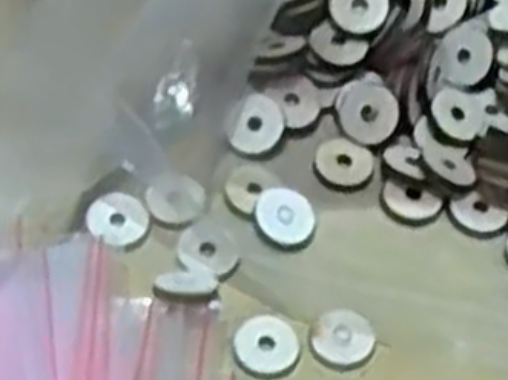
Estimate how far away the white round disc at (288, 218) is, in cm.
37.1
